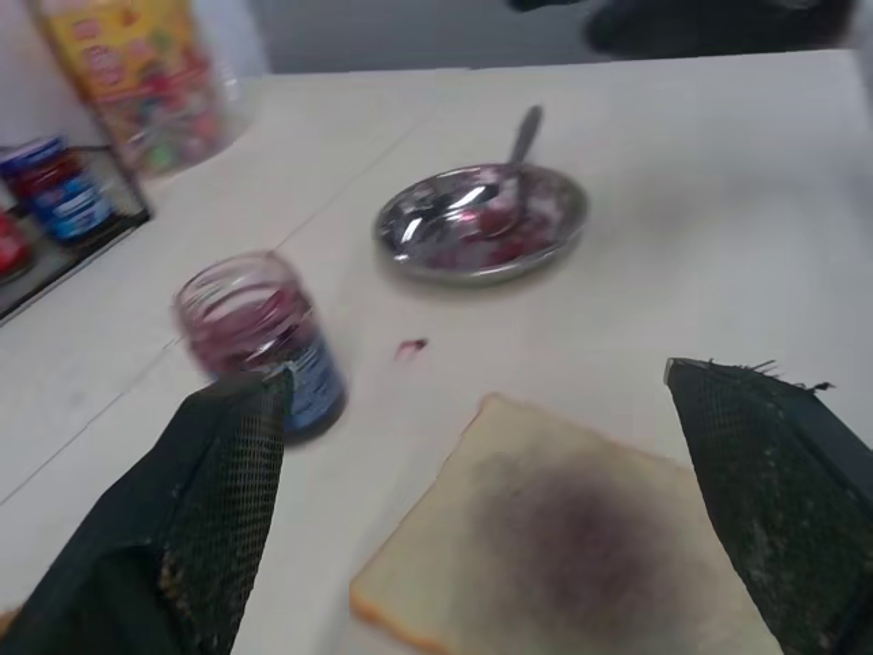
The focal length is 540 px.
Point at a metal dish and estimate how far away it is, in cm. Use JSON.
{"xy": [441, 246], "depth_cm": 35.7}
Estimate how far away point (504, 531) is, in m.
0.194
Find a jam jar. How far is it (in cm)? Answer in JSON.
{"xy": [243, 313], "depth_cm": 21.1}
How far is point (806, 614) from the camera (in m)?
0.065
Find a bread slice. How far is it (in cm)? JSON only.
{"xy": [555, 539], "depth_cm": 18.8}
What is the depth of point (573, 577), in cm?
17.8
